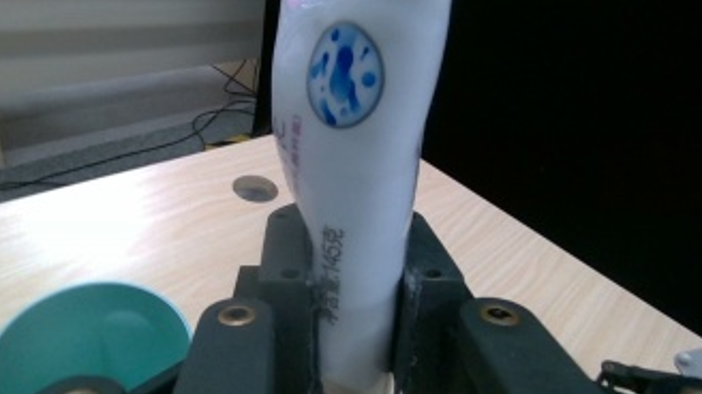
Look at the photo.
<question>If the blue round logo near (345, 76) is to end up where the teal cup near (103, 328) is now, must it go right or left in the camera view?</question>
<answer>left</answer>
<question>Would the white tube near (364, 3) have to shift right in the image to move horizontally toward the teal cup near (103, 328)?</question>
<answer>no</answer>
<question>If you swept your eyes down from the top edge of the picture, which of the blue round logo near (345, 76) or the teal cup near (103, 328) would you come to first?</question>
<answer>the blue round logo</answer>
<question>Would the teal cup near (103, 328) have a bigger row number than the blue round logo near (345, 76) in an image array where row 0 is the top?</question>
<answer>yes</answer>
